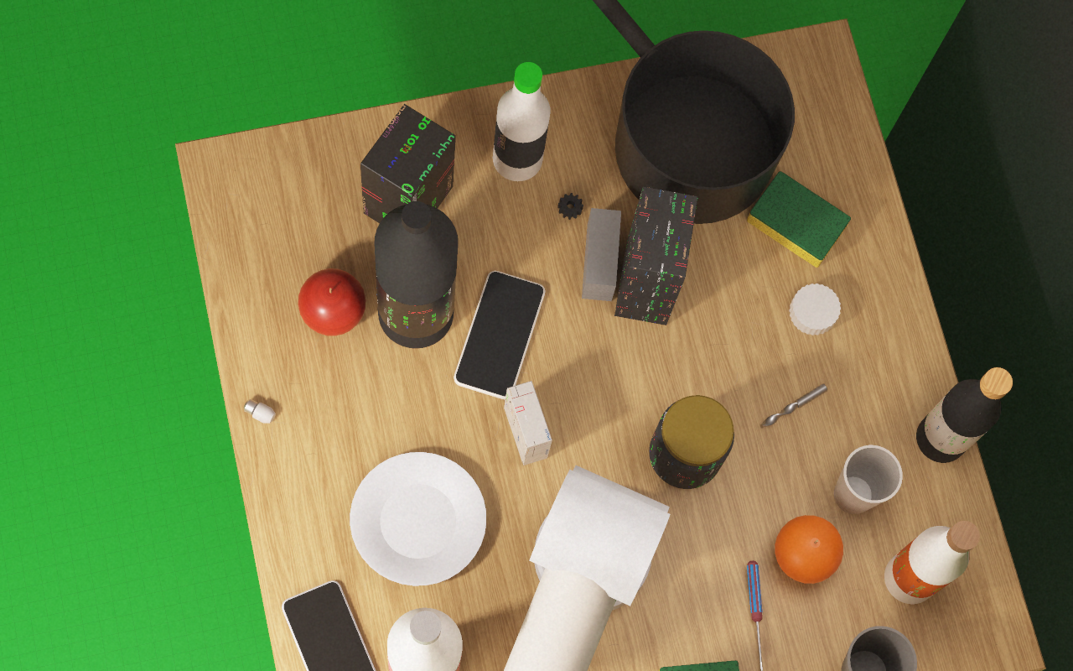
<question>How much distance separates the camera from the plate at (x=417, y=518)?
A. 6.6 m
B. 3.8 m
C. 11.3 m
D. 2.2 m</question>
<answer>D</answer>
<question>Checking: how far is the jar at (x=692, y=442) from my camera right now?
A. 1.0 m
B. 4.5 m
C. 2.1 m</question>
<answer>C</answer>
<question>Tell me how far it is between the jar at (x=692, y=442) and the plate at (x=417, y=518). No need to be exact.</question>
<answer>0.3 m</answer>
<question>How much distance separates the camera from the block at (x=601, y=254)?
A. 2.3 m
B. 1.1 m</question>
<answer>A</answer>
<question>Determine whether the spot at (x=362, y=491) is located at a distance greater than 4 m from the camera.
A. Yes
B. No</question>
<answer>B</answer>
